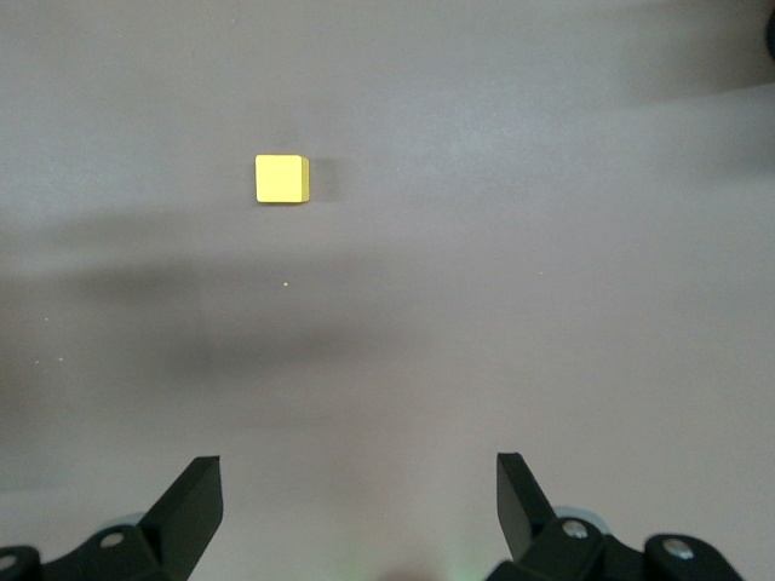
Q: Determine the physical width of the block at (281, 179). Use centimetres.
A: 5.7 cm.
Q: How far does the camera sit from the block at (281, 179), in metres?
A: 0.502 m.
